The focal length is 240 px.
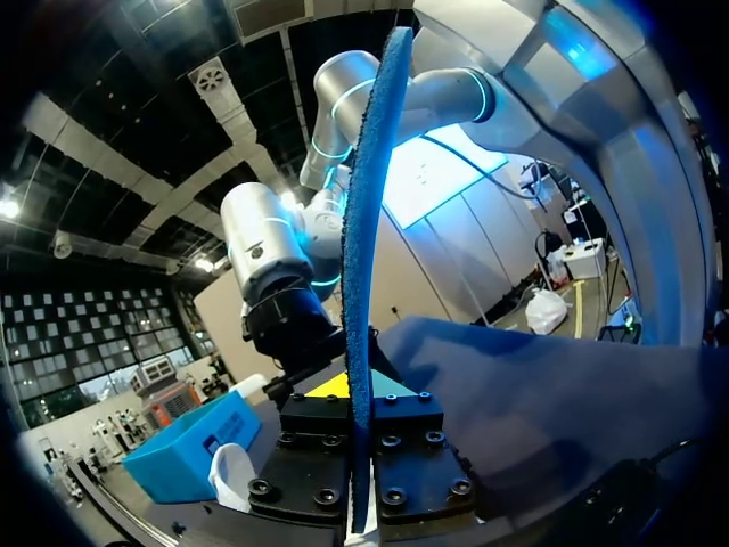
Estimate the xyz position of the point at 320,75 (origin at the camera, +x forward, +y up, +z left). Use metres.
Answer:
(0.280, 0.328, 0.067)

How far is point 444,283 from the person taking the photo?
2.122m

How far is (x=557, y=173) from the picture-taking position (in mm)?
1520

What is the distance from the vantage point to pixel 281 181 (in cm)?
559.0

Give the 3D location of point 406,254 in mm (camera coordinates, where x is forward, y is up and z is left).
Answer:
(2130, 221, -390)

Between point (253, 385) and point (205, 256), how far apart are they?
5981 millimetres

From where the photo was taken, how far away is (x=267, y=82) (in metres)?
2.882

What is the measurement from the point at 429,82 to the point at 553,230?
8.414ft

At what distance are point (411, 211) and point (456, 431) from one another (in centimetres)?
178.8

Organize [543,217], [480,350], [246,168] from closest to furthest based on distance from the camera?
1. [480,350]
2. [543,217]
3. [246,168]

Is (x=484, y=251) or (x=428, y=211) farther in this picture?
(x=484, y=251)

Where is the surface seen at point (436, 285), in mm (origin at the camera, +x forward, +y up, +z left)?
(2122, -56, -676)

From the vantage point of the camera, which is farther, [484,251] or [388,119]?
[484,251]

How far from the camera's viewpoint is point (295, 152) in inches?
200.60

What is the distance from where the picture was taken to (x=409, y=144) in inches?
65.75

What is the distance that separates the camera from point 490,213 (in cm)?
217.5

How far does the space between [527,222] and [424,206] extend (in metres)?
1.427

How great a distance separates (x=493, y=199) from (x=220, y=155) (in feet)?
15.503

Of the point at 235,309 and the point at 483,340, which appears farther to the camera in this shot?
the point at 235,309

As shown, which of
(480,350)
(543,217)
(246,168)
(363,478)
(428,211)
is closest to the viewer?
(363,478)

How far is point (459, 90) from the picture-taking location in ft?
1.000

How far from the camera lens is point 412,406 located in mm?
76

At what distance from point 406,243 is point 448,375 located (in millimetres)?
1844
